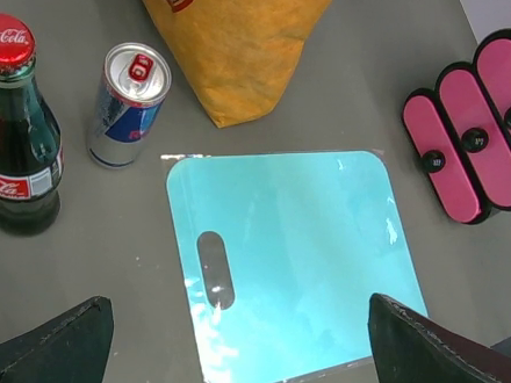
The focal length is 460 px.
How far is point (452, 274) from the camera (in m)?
0.61
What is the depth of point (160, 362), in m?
0.43
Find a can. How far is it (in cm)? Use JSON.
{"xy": [135, 80], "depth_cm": 34.6}
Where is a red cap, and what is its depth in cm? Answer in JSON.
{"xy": [1, 42], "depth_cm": 19.9}
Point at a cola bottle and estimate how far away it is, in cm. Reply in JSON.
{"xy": [12, 124], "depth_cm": 24.8}
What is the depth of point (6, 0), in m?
0.46
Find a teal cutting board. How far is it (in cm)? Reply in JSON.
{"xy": [306, 223], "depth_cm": 53.5}
